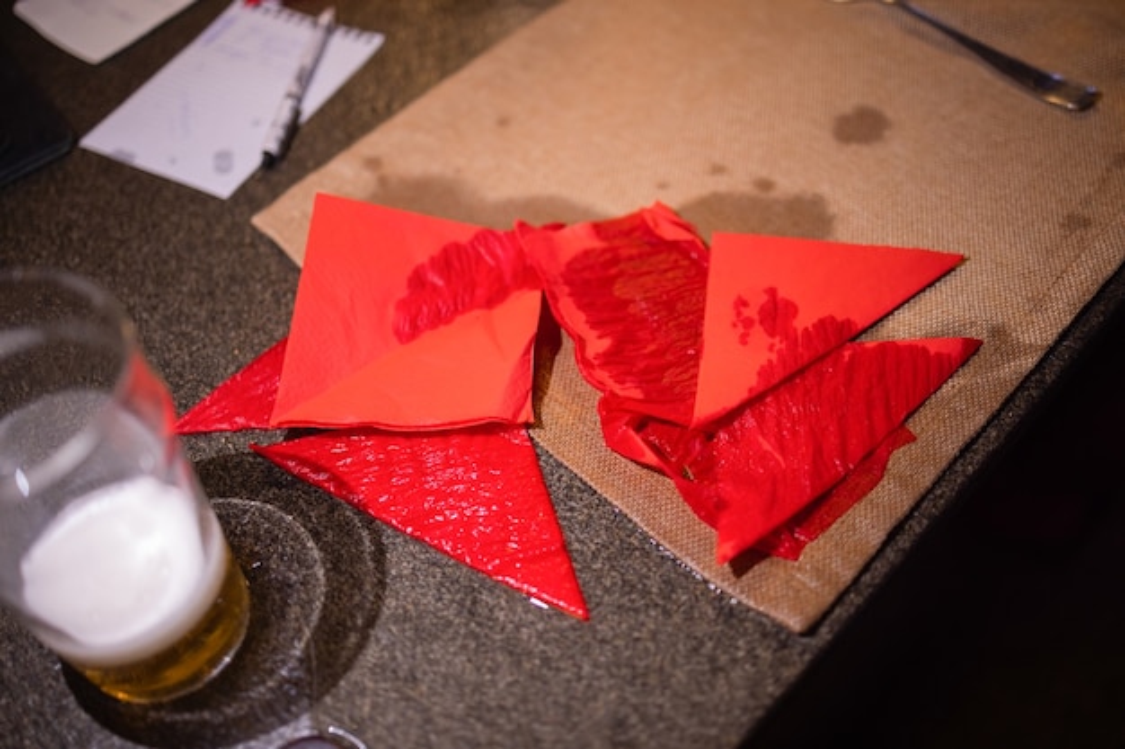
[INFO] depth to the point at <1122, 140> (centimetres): 71.2
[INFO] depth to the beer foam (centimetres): 52.1
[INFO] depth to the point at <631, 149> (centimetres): 75.2
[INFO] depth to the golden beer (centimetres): 54.2
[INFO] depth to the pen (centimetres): 80.7
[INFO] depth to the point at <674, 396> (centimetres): 61.5
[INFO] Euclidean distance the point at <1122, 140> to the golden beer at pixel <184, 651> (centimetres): 50.1
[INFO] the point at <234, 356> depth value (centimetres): 67.2
